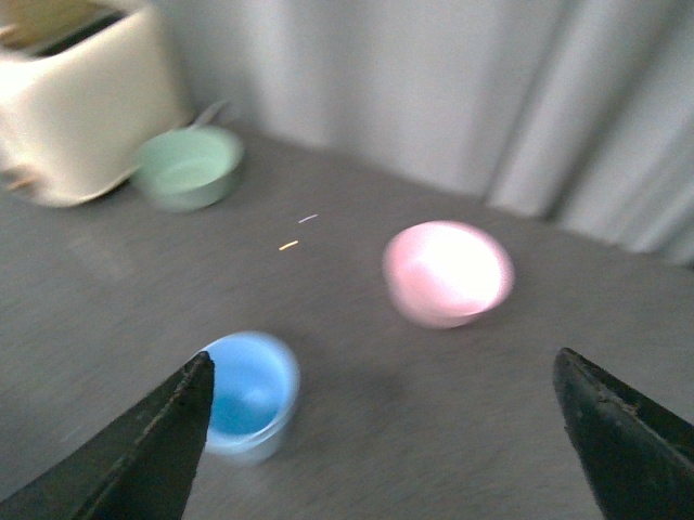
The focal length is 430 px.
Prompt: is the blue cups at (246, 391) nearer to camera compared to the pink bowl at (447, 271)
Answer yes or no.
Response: Yes.

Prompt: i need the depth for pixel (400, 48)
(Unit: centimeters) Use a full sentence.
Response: The distance from the camera to pixel (400, 48) is 48.2 centimeters.

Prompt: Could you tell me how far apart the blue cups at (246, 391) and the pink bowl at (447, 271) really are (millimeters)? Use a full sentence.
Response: The vector from the blue cups at (246, 391) to the pink bowl at (447, 271) has a length of 258 millimeters.

